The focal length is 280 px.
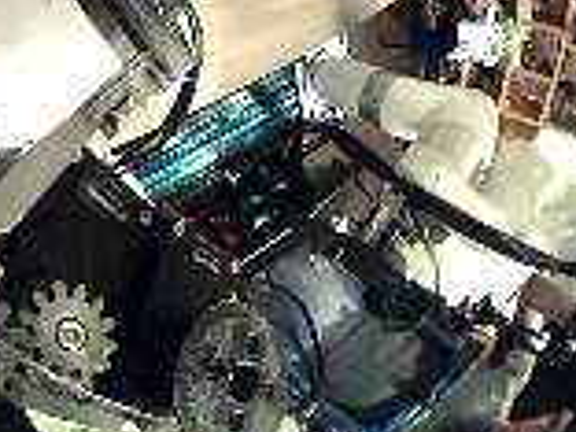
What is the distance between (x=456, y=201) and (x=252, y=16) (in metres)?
0.33

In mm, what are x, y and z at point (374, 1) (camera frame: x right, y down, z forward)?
(157, -319, 353)

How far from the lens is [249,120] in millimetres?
466

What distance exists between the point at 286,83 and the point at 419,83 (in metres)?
0.23

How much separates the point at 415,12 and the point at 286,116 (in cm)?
206.4

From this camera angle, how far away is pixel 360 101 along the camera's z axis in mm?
415

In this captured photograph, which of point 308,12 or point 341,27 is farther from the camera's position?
point 341,27

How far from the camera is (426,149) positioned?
34.7 centimetres

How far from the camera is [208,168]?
483 mm

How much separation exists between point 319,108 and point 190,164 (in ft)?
0.88

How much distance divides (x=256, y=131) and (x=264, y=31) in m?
0.23

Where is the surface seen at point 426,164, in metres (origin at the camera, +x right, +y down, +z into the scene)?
(0.171, -0.049, 0.342)

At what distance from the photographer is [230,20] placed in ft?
0.78

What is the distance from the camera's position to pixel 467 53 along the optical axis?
122.6cm

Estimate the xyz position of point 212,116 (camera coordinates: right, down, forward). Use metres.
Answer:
(-0.118, -0.148, 0.413)

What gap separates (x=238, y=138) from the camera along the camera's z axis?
478 millimetres

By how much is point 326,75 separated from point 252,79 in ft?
0.62

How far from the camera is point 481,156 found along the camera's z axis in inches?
13.05

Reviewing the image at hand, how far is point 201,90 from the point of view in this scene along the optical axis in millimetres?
277
